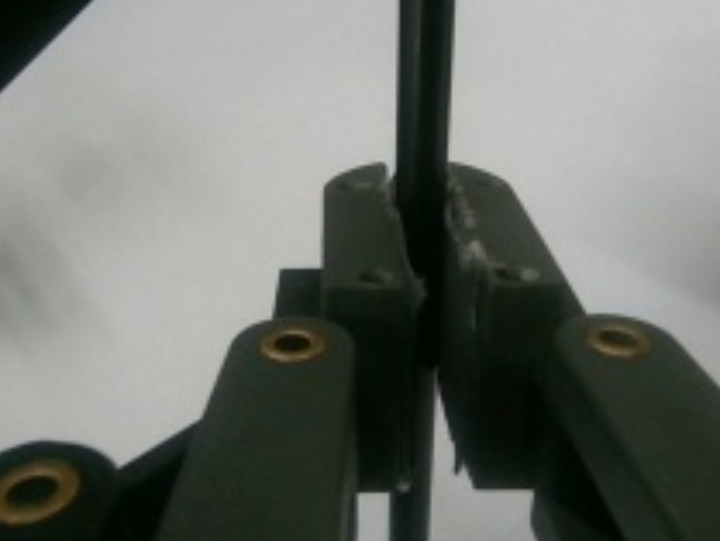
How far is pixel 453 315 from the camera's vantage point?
9.3 cm

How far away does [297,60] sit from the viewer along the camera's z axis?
350 mm

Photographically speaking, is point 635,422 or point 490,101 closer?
point 635,422

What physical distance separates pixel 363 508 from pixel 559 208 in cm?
10.4

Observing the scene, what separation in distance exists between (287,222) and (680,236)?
143 mm

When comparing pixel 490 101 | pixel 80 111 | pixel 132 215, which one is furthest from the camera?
pixel 80 111

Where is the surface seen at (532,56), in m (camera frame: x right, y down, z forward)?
(0.062, -0.077, 0.269)

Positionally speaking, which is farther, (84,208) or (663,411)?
(84,208)

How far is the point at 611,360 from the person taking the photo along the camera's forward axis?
7.2 centimetres

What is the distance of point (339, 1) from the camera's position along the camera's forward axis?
0.361 meters

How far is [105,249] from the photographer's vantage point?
13.62 inches

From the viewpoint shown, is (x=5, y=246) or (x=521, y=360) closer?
(x=521, y=360)

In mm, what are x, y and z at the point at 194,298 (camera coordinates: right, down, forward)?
(-64, 11, 291)

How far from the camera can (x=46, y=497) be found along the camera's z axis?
61mm

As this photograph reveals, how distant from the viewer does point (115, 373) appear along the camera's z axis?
29.1cm

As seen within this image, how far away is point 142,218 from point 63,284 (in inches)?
1.93

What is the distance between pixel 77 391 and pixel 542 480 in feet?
0.830

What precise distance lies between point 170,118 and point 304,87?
0.292 feet

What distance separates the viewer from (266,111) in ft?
1.109

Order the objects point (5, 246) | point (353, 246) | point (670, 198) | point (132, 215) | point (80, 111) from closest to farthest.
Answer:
point (353, 246), point (670, 198), point (132, 215), point (5, 246), point (80, 111)

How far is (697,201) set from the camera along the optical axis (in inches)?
7.97

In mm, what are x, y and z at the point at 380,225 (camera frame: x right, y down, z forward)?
(3, -6, 96)
